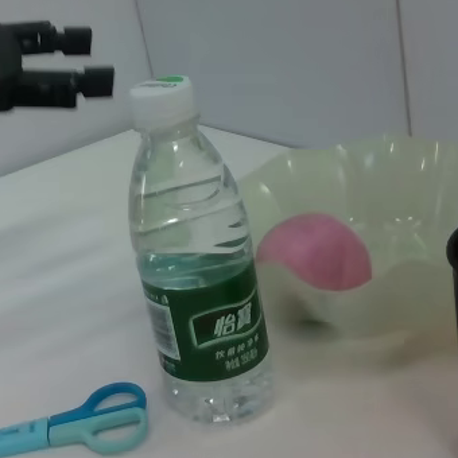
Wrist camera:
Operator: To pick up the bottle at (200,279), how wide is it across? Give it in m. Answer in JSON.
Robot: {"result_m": 0.057}
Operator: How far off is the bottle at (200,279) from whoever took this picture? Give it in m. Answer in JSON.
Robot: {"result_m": 0.392}
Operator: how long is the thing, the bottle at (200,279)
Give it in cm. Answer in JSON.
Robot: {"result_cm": 17.8}
